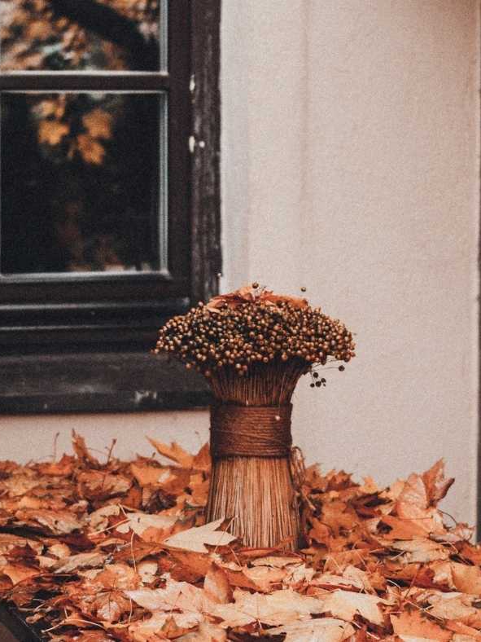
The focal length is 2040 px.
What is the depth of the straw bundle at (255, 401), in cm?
296.1
